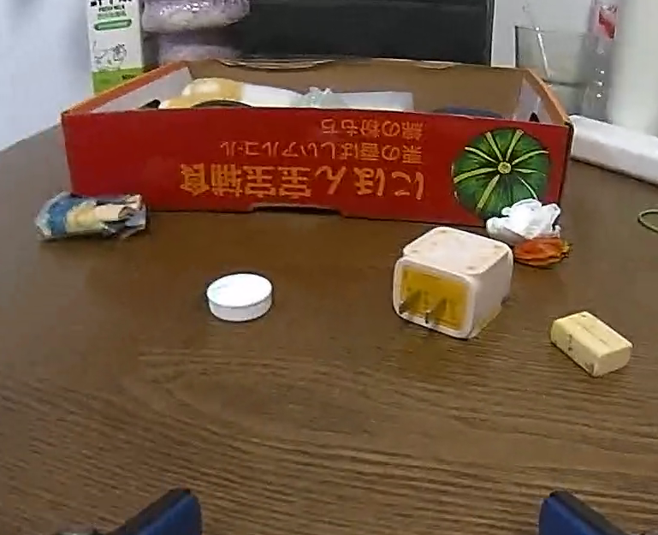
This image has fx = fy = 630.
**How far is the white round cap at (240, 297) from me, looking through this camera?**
around 0.289 m

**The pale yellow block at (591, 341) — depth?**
around 0.245 m

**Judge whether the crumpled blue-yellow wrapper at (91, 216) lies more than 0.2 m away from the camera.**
yes

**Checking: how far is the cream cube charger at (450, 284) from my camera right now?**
around 0.261 m

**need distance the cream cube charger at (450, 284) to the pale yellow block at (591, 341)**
around 0.063 m

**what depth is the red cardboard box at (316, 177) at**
around 0.382 m

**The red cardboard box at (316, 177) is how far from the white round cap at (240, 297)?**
around 0.119 m

